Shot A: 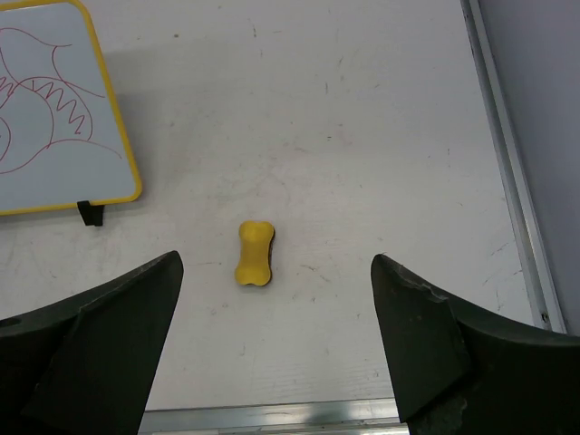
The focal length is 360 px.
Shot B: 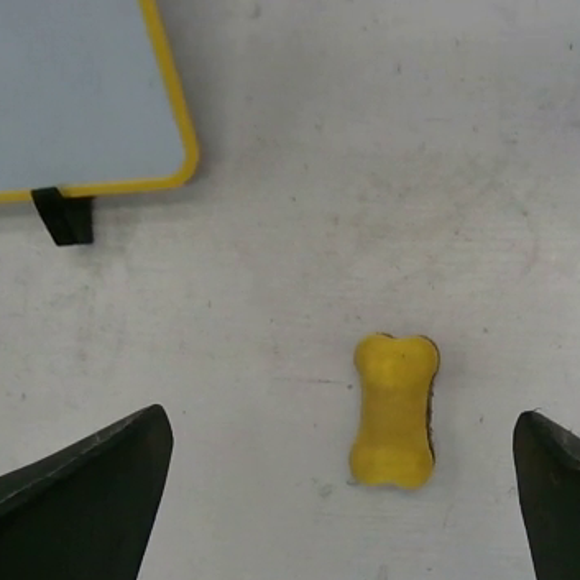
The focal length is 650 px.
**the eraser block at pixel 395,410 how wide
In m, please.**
0.033 m

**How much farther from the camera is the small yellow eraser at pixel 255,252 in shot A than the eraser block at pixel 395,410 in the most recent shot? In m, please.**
0.091 m

